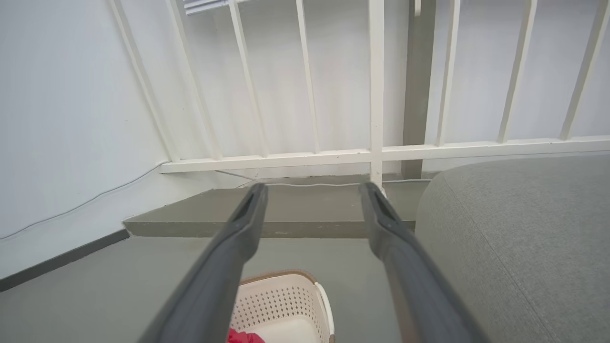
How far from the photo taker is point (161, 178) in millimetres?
979

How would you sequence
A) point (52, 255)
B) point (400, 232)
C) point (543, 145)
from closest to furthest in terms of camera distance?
point (400, 232)
point (543, 145)
point (52, 255)

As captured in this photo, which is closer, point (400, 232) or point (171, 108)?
point (400, 232)

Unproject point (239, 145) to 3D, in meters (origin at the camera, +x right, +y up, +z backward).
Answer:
(-0.313, 0.125, -1.144)

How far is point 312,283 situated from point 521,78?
0.800 meters

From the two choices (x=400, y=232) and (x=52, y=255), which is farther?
(x=52, y=255)

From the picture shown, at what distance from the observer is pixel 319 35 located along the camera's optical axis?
88.6 centimetres

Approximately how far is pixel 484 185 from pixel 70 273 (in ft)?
4.215

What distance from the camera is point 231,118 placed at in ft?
3.568

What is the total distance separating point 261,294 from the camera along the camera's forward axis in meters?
0.527

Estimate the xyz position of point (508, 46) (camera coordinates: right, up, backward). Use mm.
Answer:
(717, 438, -785)

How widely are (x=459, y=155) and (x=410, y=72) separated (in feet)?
1.131

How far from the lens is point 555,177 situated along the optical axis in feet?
1.176

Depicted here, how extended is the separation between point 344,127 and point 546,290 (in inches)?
33.87

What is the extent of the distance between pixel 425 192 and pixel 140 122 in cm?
98.7

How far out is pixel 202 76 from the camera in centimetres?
96.8

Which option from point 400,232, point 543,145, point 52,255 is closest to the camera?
point 400,232

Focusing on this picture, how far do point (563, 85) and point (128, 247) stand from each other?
1.768 meters

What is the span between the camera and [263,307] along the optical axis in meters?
0.526

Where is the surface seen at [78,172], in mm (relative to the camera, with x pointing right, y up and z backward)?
(-811, -5, -817)

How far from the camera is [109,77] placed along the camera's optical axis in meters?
0.782

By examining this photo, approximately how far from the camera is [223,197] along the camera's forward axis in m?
1.032

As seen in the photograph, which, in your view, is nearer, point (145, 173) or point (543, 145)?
point (543, 145)
